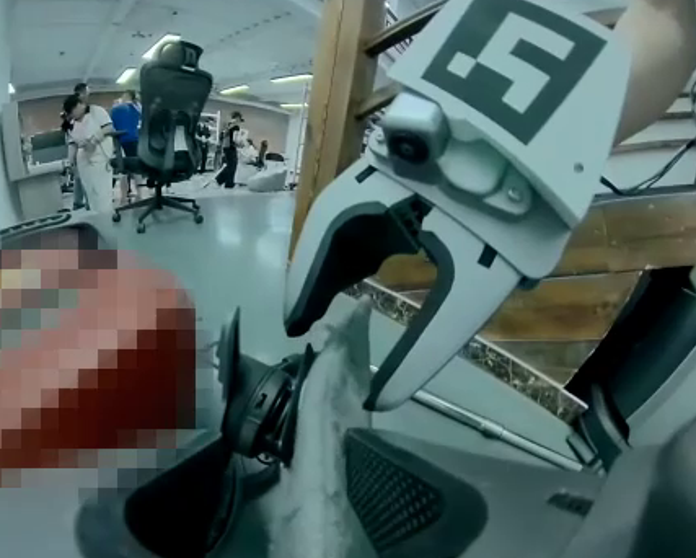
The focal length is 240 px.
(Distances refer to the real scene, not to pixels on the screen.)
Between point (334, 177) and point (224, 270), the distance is 62.7 centimeters.
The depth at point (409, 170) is 11.8 centimeters.
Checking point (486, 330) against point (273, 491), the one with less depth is point (273, 491).
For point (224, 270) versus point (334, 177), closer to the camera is point (334, 177).
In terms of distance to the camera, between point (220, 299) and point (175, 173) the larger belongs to point (175, 173).
